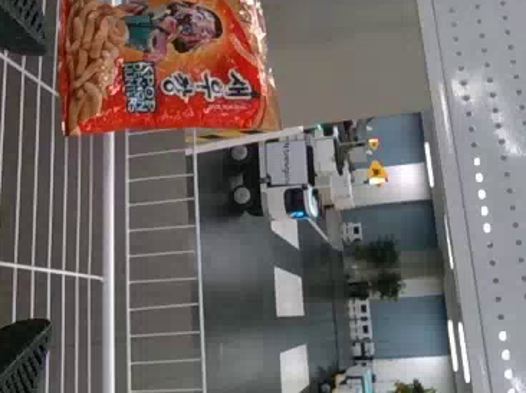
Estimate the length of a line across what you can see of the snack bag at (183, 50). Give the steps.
True span ≈ 20.5 cm
Endpoints: (58, 54), (265, 48)
Apparent span = √((265 - 58)² + (54 - 48)²) = 207 px
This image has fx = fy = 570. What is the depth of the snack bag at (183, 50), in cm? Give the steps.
Distance from the camera = focal length × true span / apparent span = 570 × 20.5 / 207 = 56.4 cm
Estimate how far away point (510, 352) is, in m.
0.494
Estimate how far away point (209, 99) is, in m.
0.563
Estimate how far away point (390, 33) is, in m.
1.687
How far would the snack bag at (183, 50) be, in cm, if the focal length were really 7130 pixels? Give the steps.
Distance from the camera = focal length × true span / apparent span = 7130 × 20.5 / 207 = 706.1 cm
